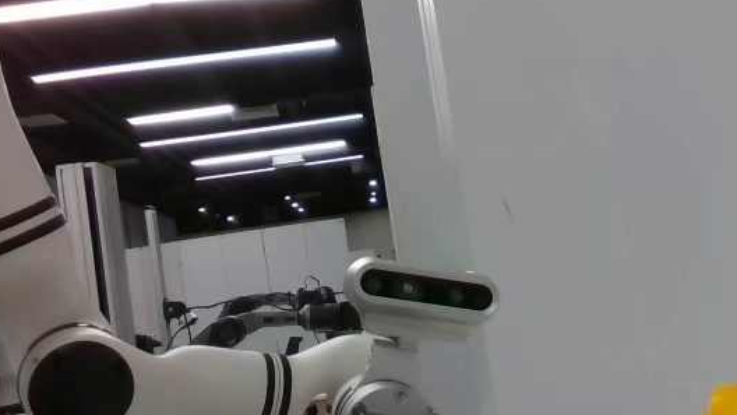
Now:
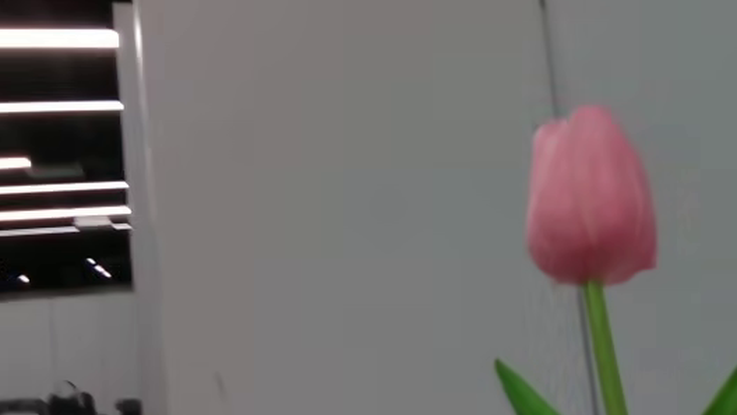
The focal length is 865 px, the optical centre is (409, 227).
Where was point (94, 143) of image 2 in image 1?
[285, 86]
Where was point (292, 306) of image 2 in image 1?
[558, 149]
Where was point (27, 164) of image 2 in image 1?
[229, 110]
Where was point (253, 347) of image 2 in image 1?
[527, 184]
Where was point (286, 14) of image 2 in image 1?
out of view
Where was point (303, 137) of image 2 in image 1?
[560, 2]
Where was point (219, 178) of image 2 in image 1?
[492, 42]
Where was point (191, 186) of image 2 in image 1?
[469, 50]
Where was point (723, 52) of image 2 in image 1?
out of view
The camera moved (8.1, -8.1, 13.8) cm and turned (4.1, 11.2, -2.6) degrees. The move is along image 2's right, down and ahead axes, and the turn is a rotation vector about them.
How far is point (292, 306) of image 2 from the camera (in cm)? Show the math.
In image 1: (558, 149)
Lens distortion: small
Corrected for the turn = (558, 149) rotated by (-4.1, -11.2, 2.6) degrees = (389, 215)
Shift in x = 389 - 292 = 97 px
Pixels from centre = 389 - 409 = -20 px
Depth = (focal length × move right - pixels from centre × move ahead) / shift = (865 × 8.1 - (-20) × 13.8) / 97 = (7006.5 - (-276)) / 97 = 7282.5 / 97 = 75.1 cm
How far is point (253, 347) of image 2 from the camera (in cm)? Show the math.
In image 1: (527, 184)
Lens distortion: small
Corrected for the turn = (527, 184) rotated by (-4.1, -11.2, 2.6) degrees = (357, 248)
Shift in x = 357 - 253 = 104 px
Pixels from centre = 357 - 409 = -52 px
Depth = (focal length × move right - pixels from centre × move ahead) / shift = (865 × 8.1 - (-52) × 13.8) / 104 = (7006.5 - (-717.6)) / 104 = 7724.1 / 104 = 74.3 cm
